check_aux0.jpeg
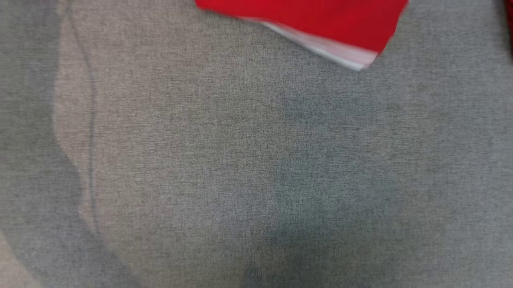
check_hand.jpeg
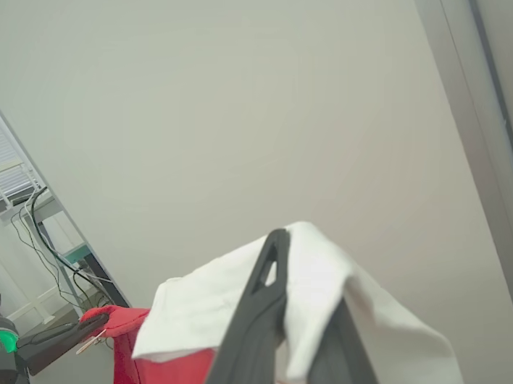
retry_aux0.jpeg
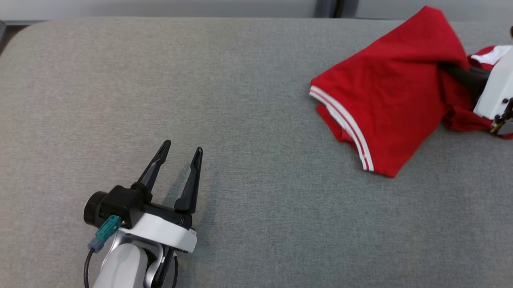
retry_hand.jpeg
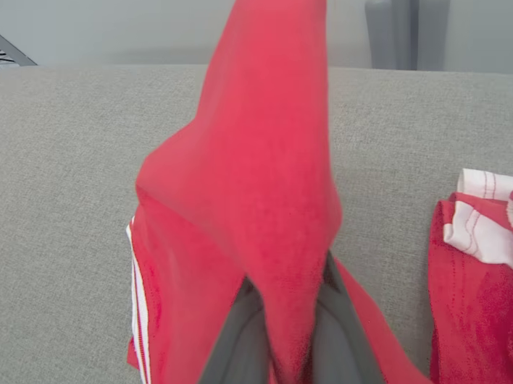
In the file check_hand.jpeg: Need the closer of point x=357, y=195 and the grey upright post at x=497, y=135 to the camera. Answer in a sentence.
In the comparison between point x=357, y=195 and the grey upright post at x=497, y=135, the closer to the camera is the grey upright post at x=497, y=135.

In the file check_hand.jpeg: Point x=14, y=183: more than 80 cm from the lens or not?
yes

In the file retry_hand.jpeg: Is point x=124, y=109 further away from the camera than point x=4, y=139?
no

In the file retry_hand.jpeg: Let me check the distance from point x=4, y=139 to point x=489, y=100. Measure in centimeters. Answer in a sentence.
Between point x=4, y=139 and point x=489, y=100, the distance is 49.9 cm.

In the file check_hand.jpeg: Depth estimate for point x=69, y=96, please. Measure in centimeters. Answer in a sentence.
The range from the camera to point x=69, y=96 is 66.4 cm.

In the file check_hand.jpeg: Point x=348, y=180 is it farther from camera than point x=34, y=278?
no

